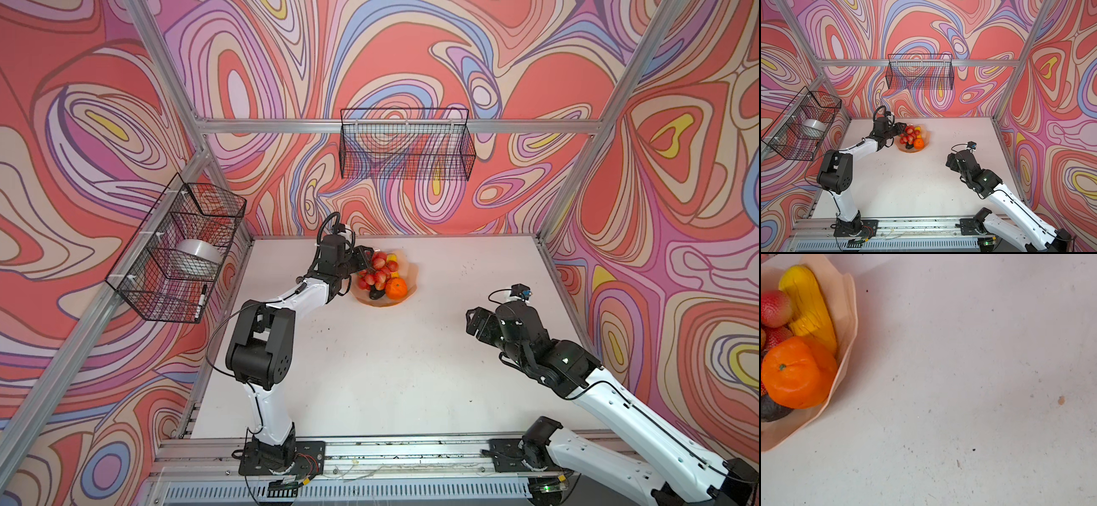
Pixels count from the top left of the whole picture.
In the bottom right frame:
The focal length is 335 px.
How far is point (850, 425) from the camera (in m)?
0.394
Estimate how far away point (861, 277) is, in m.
0.471
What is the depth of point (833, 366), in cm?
37.1
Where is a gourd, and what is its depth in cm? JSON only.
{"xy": [809, 306], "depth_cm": 41.8}
